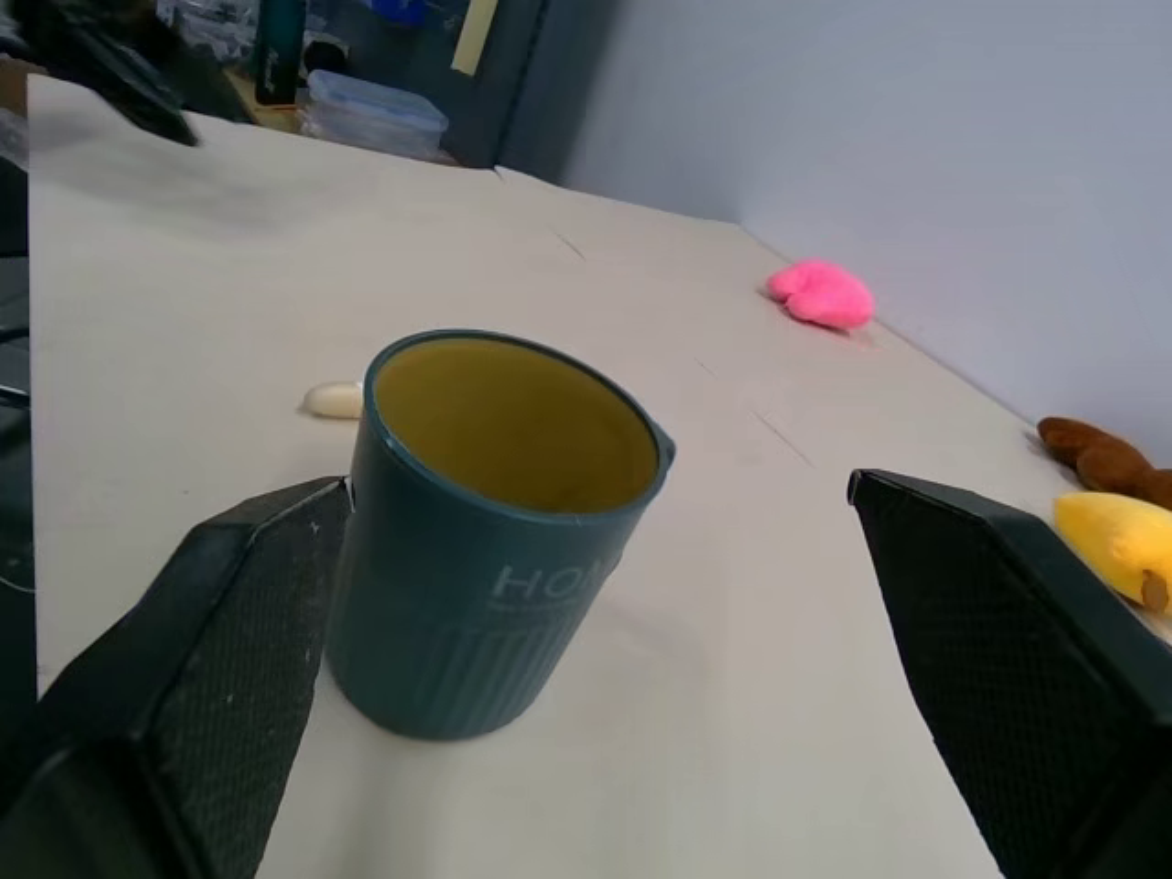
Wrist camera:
Operator: To bring the yellow curved foam block @ x=1121, y=535 into the middle of the view after focusing on the mug, should I tell the operator to pan right or left?
Robot: right
Operator: If an outpainting tool extended the scene outward past the mug, away from the yellow curved foam block @ x=1121, y=535, which border would grow, right or left?
Robot: left
Operator: Moving straight at a fixed speed, which of the yellow curved foam block @ x=1121, y=535 or the mug would take the camera more seconds to touch?
Robot: the yellow curved foam block
